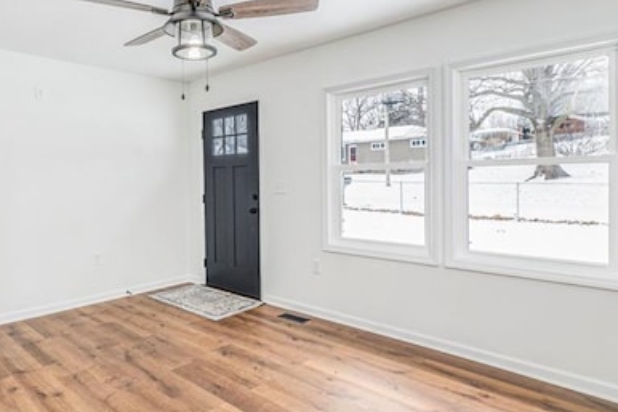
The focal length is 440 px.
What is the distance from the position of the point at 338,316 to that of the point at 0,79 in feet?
12.2

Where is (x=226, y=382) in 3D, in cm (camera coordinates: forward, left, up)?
(278, 54, -112)

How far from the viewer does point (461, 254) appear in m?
3.39

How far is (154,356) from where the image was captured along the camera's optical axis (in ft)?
10.1

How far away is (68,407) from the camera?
2362 mm

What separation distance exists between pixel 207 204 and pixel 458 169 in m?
2.86

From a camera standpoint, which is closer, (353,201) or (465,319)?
(465,319)

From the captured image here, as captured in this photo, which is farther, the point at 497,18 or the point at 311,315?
the point at 311,315

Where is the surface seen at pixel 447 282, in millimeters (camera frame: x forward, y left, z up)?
(3412, -978, -555)

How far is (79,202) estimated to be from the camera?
4184mm

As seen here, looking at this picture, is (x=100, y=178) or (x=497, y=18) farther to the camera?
(x=100, y=178)

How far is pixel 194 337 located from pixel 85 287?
5.19ft

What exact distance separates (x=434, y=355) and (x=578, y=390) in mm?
830

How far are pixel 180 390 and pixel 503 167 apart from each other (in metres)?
2.60

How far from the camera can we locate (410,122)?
3.66 meters

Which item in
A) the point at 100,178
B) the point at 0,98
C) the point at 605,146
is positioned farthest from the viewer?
the point at 100,178

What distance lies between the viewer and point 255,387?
108 inches

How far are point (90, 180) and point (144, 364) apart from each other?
2.21 m

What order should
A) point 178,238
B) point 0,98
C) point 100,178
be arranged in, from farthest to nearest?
point 178,238 > point 100,178 > point 0,98

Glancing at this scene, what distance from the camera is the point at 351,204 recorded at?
4071 mm

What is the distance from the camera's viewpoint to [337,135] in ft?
13.4

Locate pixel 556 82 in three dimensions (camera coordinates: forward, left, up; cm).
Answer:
(302, -154, 80)

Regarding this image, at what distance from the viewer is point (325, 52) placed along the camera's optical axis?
13.0 feet
